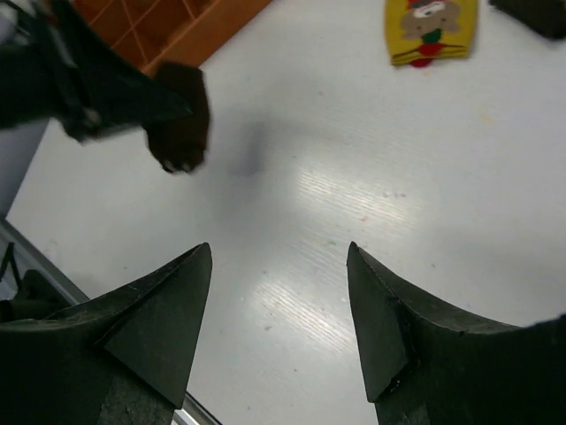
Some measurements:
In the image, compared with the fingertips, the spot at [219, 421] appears lower.
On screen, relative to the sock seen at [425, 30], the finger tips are lower.
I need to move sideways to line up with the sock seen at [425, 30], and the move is 5.2 inches right.
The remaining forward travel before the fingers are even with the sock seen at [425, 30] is 10.2 inches.
